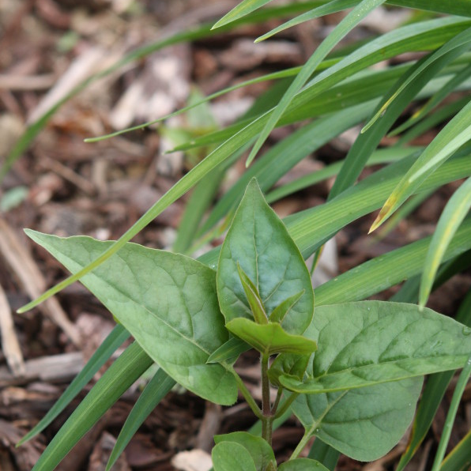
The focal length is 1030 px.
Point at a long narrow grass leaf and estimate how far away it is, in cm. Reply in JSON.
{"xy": [81, 379], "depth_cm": 35.2}
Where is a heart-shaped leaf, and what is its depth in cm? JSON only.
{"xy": [382, 345], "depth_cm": 30.9}
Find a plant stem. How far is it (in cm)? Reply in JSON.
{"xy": [267, 437], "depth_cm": 32.4}
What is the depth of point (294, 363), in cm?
31.1
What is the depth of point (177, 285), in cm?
30.8
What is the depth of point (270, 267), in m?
0.307
